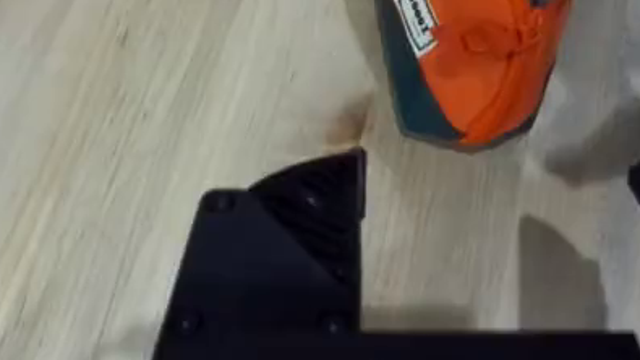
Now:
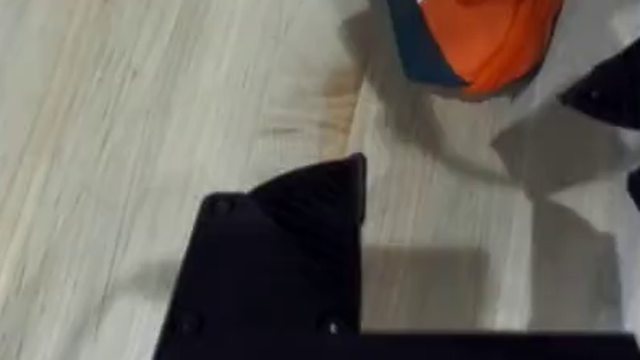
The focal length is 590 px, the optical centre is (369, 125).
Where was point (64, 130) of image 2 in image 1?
[73, 168]
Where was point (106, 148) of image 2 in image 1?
[112, 186]
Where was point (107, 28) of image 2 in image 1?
[121, 72]
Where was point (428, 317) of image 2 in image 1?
out of view
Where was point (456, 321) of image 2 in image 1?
out of view
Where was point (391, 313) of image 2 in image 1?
out of view
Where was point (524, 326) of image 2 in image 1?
out of view
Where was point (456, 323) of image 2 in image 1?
out of view
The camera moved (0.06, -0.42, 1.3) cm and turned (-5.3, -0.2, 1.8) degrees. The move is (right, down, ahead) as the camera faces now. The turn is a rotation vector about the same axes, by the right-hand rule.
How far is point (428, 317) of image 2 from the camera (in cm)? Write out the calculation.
Match in image 1: out of view, so can't triangulate
Depth by eye ≈ 28.9 cm
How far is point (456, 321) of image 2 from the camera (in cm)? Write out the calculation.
Match in image 1: out of view, so can't triangulate
Depth by eye ≈ 28.9 cm
